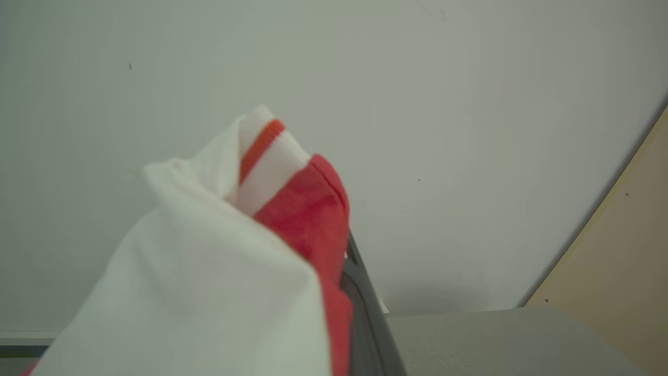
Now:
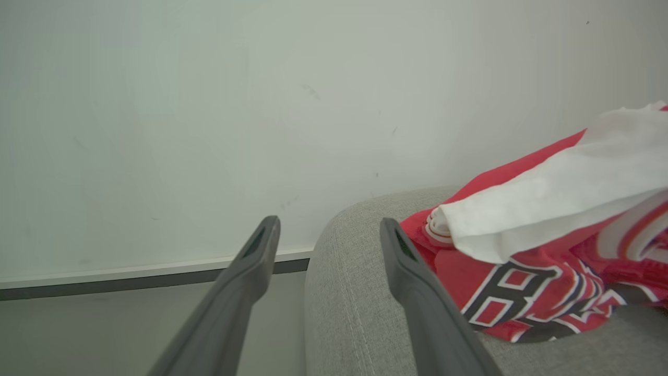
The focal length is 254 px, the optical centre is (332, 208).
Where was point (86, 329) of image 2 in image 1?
out of view
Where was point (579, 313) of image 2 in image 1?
out of view
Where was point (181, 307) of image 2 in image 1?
out of view
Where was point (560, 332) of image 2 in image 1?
out of view
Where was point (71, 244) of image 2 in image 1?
out of view
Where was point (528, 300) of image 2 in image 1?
out of view
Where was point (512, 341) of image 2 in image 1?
out of view
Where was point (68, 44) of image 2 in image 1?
out of view
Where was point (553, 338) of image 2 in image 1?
out of view
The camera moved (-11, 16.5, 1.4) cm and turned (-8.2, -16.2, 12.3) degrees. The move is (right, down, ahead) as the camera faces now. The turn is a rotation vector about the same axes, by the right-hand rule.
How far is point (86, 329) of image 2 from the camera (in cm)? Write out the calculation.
Match in image 1: out of view, so can't triangulate
Depth by eye ≈ 50.8 cm
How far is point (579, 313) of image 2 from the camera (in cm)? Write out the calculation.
Match in image 1: out of view, so can't triangulate
Depth by eye ≈ 12.9 cm
